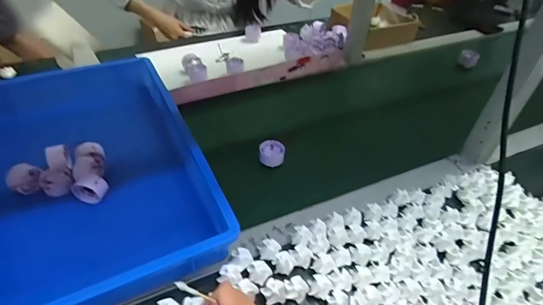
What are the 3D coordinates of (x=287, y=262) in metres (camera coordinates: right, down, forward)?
(0.023, 0.157, 0.491)

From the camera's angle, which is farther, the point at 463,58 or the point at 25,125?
the point at 463,58

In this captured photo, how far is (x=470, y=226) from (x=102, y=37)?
7.276ft

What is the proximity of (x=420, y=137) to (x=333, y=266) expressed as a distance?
60.9 centimetres

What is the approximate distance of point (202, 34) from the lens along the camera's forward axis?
1.24 meters

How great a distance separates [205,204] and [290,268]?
17.8 centimetres

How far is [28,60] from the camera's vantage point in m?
1.71

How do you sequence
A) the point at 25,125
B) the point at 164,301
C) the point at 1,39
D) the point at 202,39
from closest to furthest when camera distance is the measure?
the point at 164,301, the point at 25,125, the point at 202,39, the point at 1,39

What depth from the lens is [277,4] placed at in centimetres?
124.2

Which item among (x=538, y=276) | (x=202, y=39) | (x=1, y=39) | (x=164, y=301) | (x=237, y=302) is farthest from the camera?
(x=1, y=39)

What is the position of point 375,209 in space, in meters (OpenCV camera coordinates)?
(0.172, 0.094, 0.570)

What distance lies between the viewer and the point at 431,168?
2.318ft

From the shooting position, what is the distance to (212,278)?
478 mm

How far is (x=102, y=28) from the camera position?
2.07 metres

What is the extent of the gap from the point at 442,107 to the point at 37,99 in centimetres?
91.0

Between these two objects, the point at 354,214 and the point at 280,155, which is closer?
the point at 354,214

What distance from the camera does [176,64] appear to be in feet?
3.00

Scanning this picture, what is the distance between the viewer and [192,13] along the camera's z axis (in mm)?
1222

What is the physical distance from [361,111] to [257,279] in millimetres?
784

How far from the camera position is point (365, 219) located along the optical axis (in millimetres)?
563

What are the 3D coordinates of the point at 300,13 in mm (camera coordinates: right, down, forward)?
(107, -503, 1245)

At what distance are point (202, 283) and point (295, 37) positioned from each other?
0.76 metres

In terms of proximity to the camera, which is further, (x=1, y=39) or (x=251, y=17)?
(x=1, y=39)
